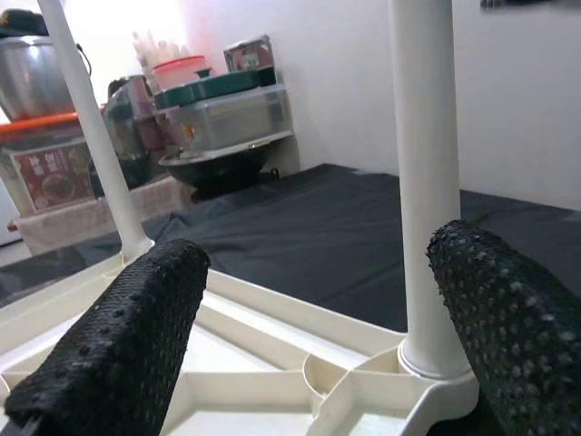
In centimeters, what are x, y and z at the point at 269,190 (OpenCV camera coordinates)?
(-5.9, -6.6, 90.3)

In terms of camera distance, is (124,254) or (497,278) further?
(124,254)

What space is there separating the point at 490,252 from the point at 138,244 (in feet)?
2.009

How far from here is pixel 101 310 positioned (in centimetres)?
6.6

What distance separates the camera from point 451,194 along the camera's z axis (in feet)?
0.800

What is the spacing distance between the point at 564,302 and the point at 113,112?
137.8cm

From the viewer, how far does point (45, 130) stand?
1.098 meters

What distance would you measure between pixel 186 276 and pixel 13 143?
1282mm

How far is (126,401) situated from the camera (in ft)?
0.192

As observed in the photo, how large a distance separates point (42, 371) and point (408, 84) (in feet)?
0.743

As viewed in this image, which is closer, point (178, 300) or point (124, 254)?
point (178, 300)

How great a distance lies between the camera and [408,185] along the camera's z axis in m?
0.248

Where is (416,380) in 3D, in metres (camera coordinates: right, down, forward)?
(0.086, 0.113, 0.255)

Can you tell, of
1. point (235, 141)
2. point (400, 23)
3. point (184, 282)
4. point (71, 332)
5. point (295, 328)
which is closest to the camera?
point (71, 332)

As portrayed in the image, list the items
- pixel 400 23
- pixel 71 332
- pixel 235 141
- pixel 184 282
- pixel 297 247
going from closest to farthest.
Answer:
1. pixel 71 332
2. pixel 184 282
3. pixel 400 23
4. pixel 297 247
5. pixel 235 141

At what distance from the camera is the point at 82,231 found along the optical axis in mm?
1164

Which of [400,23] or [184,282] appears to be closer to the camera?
[184,282]

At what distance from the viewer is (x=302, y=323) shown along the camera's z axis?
37.2 centimetres

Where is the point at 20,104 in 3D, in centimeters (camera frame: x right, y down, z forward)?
(-83.0, -34.2, 111.4)

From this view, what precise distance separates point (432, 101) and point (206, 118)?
842 millimetres

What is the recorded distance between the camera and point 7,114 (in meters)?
1.133

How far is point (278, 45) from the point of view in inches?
41.15

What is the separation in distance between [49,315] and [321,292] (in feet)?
1.176
